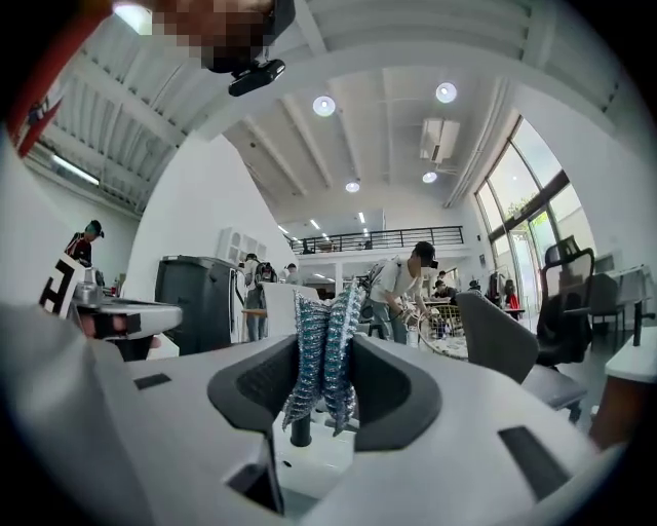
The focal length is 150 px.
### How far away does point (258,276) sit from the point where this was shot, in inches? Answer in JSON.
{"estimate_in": 79.5}

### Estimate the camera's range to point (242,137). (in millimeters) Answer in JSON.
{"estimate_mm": 4027}

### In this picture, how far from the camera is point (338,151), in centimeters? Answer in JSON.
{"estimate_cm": 497.5}

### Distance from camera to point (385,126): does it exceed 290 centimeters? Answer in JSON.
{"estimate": true}

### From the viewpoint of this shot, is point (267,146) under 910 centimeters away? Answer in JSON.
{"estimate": true}

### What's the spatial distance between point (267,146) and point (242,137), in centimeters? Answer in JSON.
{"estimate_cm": 93.5}

